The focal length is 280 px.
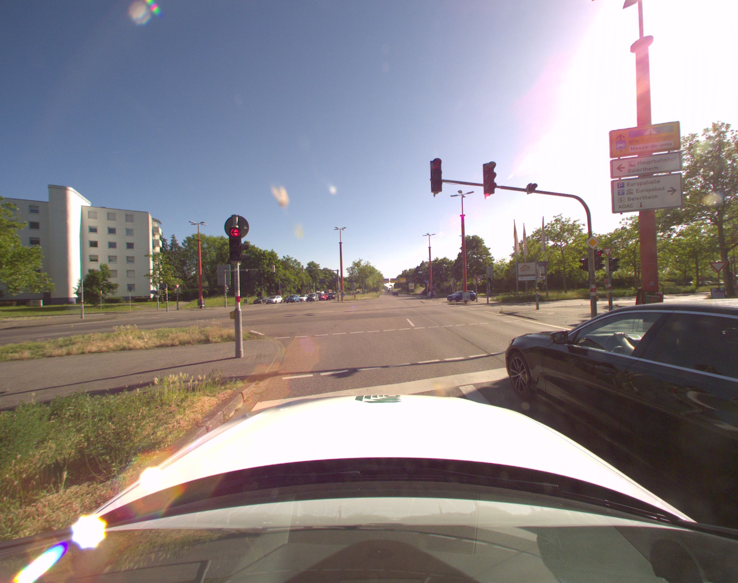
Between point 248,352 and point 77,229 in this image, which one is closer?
point 248,352

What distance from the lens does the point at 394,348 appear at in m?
7.54

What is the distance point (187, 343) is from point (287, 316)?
30.3 ft

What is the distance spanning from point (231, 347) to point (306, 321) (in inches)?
272

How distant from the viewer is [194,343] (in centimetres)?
915

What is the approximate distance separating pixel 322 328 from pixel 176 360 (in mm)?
5944

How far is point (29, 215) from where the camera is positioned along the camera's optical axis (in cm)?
4867

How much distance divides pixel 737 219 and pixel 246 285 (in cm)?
7102

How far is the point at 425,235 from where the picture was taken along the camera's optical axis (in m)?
55.4

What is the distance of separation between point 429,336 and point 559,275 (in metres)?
77.9

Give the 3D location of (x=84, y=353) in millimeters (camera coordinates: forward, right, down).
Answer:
(8079, -8475, 1837)

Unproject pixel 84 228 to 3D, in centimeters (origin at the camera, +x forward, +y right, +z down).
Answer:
(5219, -5471, -1145)

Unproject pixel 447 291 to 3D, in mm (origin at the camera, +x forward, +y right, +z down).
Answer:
(76885, 20329, 341)

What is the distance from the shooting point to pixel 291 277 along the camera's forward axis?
7673 cm

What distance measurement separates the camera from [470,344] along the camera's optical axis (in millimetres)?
7913

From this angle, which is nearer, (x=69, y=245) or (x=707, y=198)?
(x=707, y=198)

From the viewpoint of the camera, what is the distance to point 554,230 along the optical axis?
36376 mm

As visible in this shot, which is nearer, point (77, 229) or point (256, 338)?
point (256, 338)

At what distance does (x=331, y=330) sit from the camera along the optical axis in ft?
37.6

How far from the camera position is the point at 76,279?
4944cm

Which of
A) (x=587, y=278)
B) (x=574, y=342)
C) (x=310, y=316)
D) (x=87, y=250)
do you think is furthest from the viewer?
(x=587, y=278)

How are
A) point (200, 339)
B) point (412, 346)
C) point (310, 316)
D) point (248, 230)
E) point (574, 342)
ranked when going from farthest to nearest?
1. point (310, 316)
2. point (200, 339)
3. point (412, 346)
4. point (248, 230)
5. point (574, 342)

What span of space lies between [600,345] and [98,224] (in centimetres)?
7601
